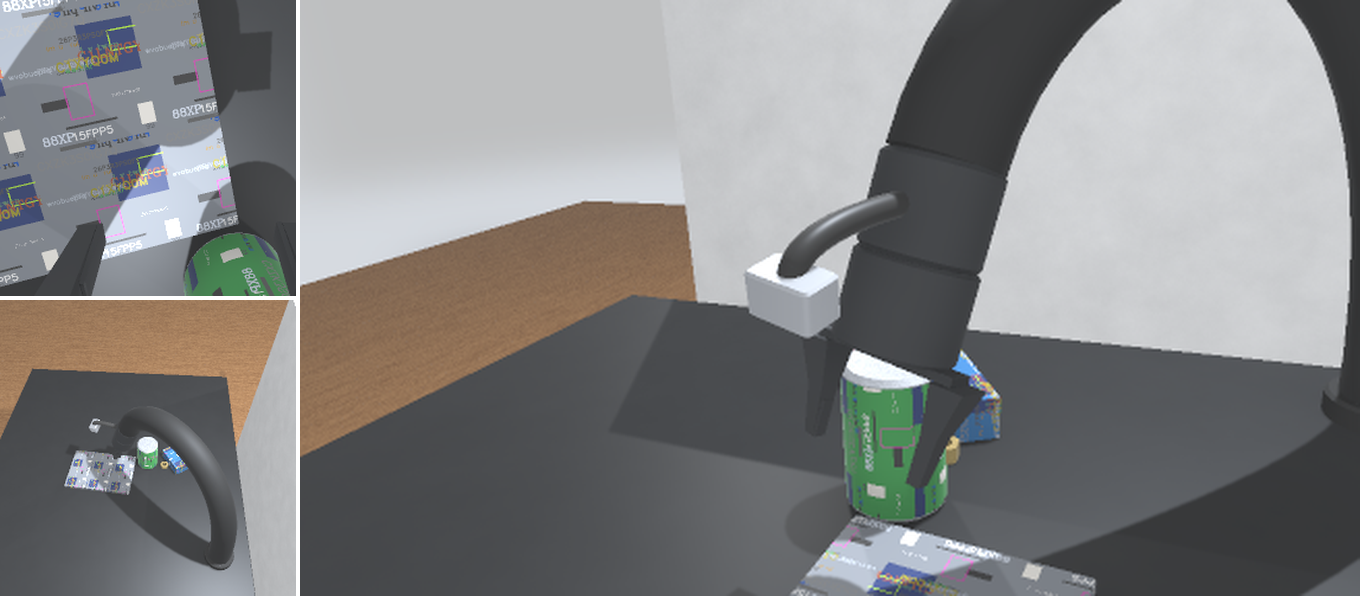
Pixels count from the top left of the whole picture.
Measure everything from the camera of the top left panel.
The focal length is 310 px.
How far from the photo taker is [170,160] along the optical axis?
20.0cm

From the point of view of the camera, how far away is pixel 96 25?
0.583ft

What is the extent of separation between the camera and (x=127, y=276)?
235mm

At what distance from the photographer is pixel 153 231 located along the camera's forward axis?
8.41 inches

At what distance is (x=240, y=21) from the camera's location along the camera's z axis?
0.610ft

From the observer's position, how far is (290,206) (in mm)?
221

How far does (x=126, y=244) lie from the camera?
216mm

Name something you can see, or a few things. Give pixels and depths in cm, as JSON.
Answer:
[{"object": "book", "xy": [61, 49], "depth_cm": 18.2}]
